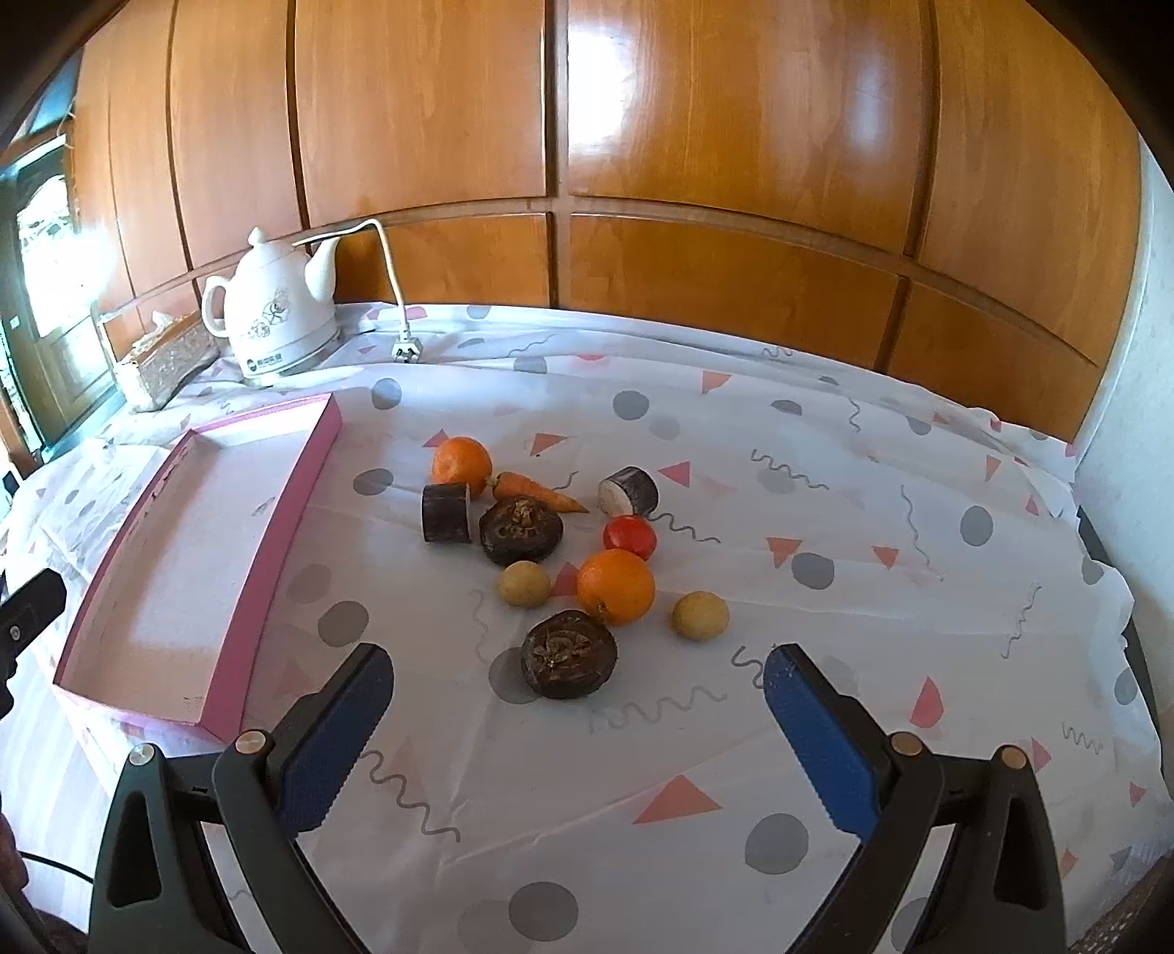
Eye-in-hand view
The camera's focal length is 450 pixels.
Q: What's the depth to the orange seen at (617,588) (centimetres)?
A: 21.4 centimetres
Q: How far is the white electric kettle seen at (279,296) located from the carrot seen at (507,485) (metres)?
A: 0.403 metres
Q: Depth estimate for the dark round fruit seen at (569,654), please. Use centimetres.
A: 19.5 centimetres
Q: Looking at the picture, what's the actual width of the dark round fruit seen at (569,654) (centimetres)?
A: 4.5 centimetres
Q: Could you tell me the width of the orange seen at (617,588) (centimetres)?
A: 3.8 centimetres
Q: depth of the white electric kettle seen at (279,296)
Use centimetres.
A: 39.7 centimetres
